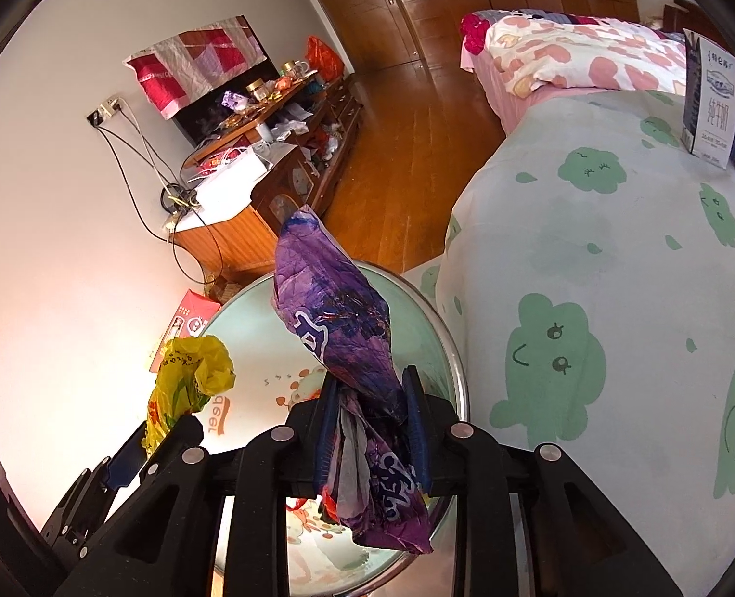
Can you tell how far pixel (257, 300) is from the camera?
a) 11.1 centimeters
b) 32.6 centimeters
c) 15.9 centimeters
d) 22.8 centimeters
d
Pixel (336, 343) vs pixel (421, 234): is the first one farther from the camera?
a) No
b) Yes
a
What distance is pixel (487, 232) from the camera at?
a) 15.2 centimeters
b) 7.7 centimeters
c) 30.1 centimeters
a
What is the distance between the camera and pixel (480, 335)?
a) 8.3 centimeters
b) 18.6 centimeters
c) 12.5 centimeters
d) 27.7 centimeters
c
Taking depth into account, what's the distance between pixel (487, 232) and pixel (167, 158)?
a) 231.1 centimeters
b) 135.8 centimeters
c) 669.3 centimeters
d) 393.2 centimeters
b
What's the camera's distance to pixel (167, 158)?
a) 382.3 centimeters
b) 762.0 centimeters
c) 191.8 centimeters
d) 96.2 centimeters
d
From pixel (421, 234), how far is pixel (257, 300)?
a) 59.4 centimeters
b) 88.7 centimeters
c) 39.7 centimeters
d) 132.5 centimeters
b
